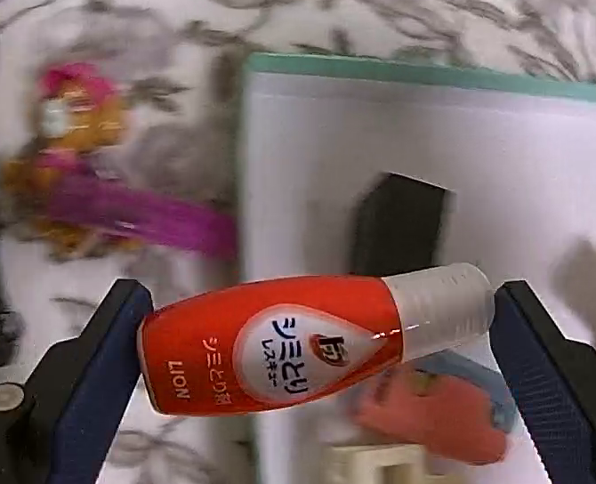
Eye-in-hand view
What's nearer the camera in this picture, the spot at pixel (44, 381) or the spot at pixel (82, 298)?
the spot at pixel (44, 381)
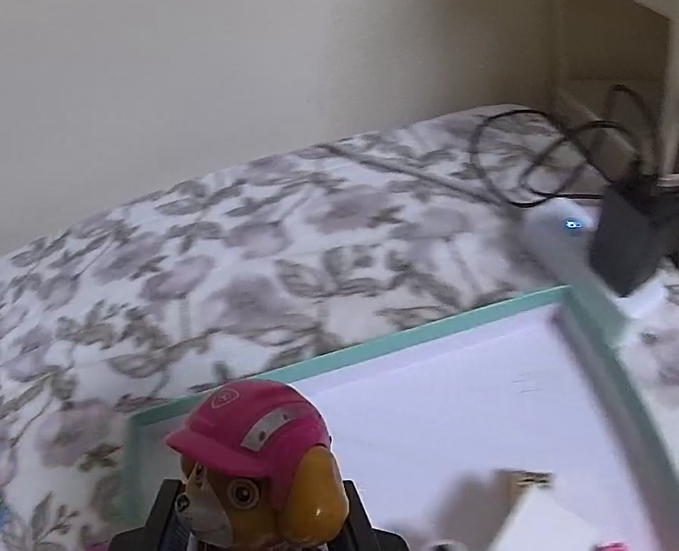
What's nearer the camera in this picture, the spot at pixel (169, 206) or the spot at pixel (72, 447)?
the spot at pixel (72, 447)
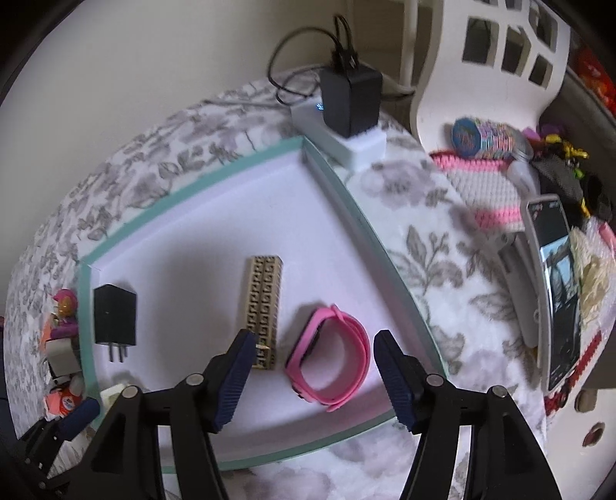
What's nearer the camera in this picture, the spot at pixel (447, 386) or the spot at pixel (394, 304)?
the spot at pixel (447, 386)
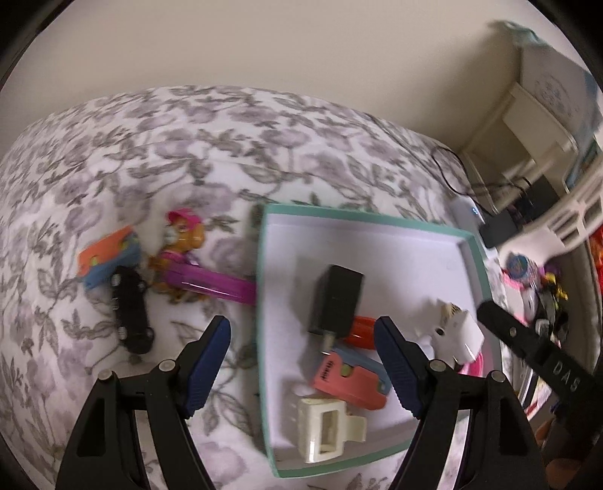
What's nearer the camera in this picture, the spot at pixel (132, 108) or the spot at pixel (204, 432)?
the spot at pixel (204, 432)
